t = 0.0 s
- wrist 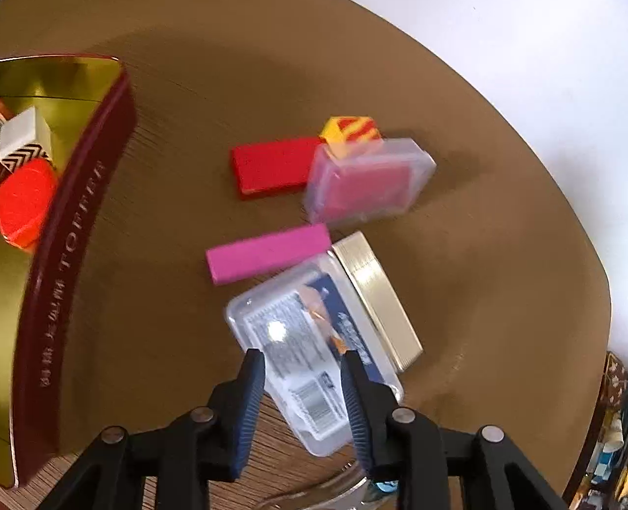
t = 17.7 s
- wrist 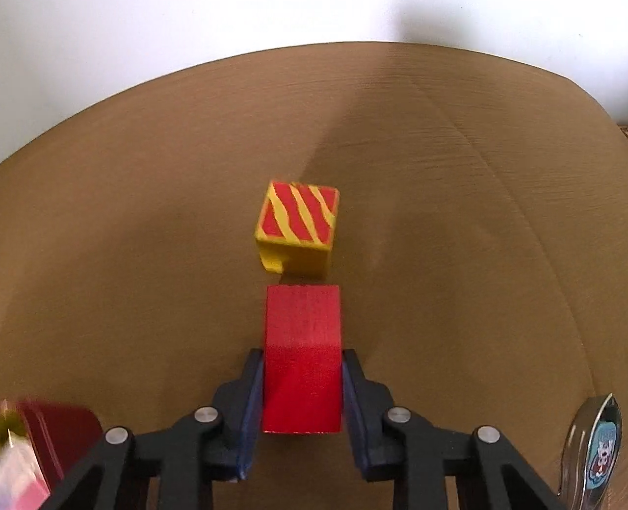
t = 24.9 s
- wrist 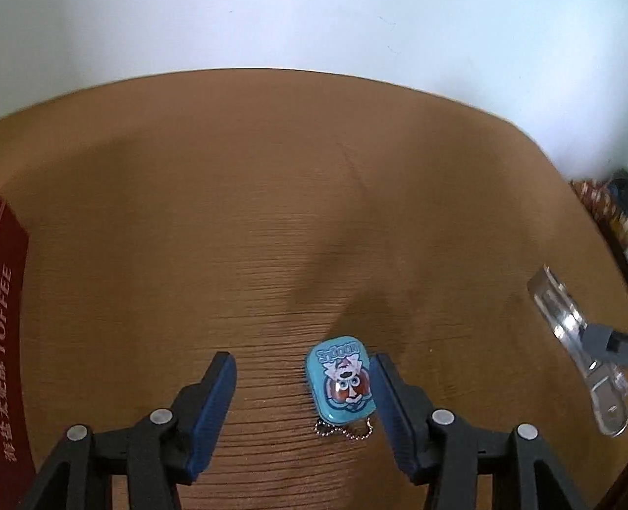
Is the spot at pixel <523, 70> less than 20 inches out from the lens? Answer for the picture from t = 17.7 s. Yes
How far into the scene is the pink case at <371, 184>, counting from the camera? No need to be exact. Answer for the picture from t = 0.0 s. 6 inches
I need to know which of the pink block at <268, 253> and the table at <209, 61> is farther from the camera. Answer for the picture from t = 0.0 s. The table
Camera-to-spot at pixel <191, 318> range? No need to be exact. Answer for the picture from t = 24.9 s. 6 inches
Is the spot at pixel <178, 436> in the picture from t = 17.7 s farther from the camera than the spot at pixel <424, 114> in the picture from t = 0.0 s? No
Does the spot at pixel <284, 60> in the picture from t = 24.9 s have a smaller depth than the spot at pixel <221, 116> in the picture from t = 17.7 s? No
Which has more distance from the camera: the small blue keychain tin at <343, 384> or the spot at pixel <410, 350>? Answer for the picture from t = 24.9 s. The spot at pixel <410, 350>
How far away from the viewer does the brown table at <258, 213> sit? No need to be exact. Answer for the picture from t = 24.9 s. 8 inches
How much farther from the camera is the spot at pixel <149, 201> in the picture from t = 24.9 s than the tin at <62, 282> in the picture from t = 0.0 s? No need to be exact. 3 inches
